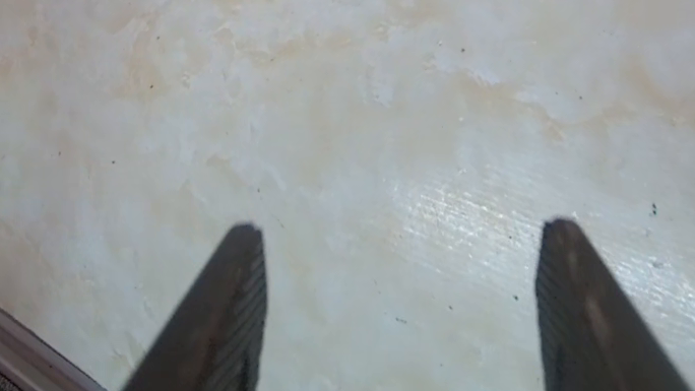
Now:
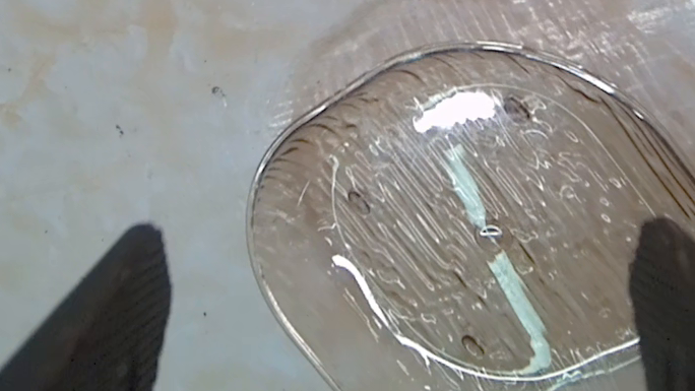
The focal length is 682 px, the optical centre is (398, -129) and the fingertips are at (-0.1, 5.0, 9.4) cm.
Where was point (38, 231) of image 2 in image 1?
[502, 231]
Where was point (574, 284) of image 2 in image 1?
out of view
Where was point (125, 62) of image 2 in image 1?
out of view
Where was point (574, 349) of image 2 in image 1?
out of view
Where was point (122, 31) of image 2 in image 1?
out of view
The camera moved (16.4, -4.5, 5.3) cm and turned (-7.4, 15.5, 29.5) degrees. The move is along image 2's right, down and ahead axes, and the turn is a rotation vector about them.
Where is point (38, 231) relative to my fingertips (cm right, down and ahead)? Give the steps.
Match in image 1: (502, 231)
Lens distortion: small
With the camera's turn undone = (502, 231) rotated by (7.4, -15.5, -29.5) degrees = (453, 74)
Parallax in x = 453 - 38 = 415 px
Pixels from centre = 453 - 398 = 55 px
Depth = (focal length * move right - pixels from centre * move ahead) / parallax = (682 * 16.4 - 55 * 5.3) / 415 = (11184.8 - 291.5) / 415 = 10893.3 / 415 = 26.2 cm
Right of the camera: about -13.8 cm
Down from the camera: about 13.0 cm
Offset = (right, down, depth) - fingertips = (-13.8, 13.0, 26.2) - (-0.1, 5.0, 9.4) = (-13.7, 8.0, 16.8) cm
Would the fingertips close on that exact spot? no
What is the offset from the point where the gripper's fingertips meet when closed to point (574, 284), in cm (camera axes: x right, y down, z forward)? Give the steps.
Match in image 1: out of view, so can't triangulate
Estimated depth: about 22.1 cm
Right of the camera: about 5.7 cm
Down from the camera: about 12.6 cm
Offset = (right, down, depth) - fingertips = (5.7, 12.6, 22.1) - (-0.1, 5.0, 9.4) = (5.8, 7.6, 12.7) cm
Would the fingertips close on that exact spot? no
